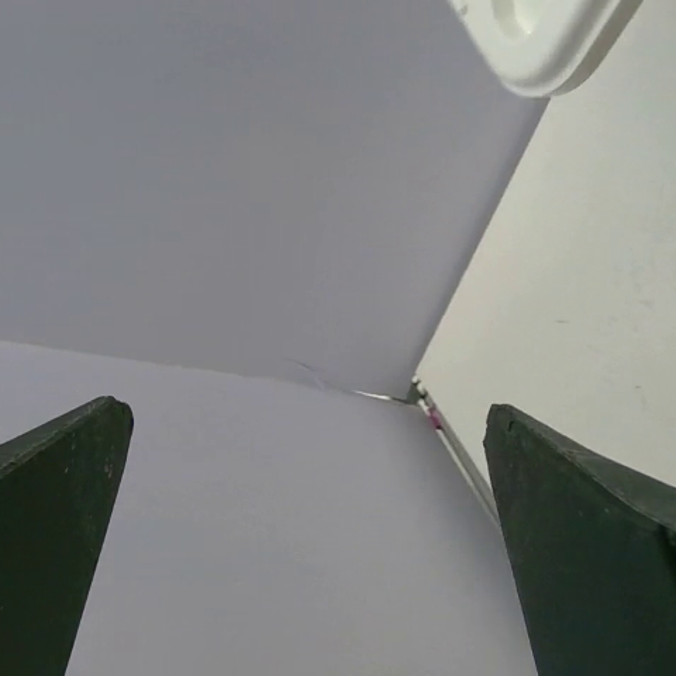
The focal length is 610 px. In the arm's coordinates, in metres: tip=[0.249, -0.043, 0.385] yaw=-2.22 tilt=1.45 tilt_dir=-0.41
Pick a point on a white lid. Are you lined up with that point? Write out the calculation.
White lid: at (545, 38)
Spot straight below the gripper: right of the picture
Error right in the picture ≈ 0.030 m (as if seen from straight overhead; perspective puts the point's pixel left of the landing spot)
Error up in the picture ≈ 0.138 m
Picture right, in the arm's axes = (cos(yaw), sin(yaw)) = (cos(-2.22), sin(-2.22)) = (-0.605, -0.797)
Picture up, in the arm's axes = (-sin(yaw), cos(yaw)) = (0.797, -0.605)
Move = error right × picture right + error up × picture up = 0.030 × (-0.605, -0.797) + 0.138 × (0.797, -0.605) = (0.092, -0.107) m
Target = tip + move = (0.249, -0.043) + (0.092, -0.107) = (0.341, -0.150) m
Distance to move = √(0.092² + (-0.107)²) = 0.141 m
Lined up (within 0.02 m)? 0.141 ≥ 0.02, so no
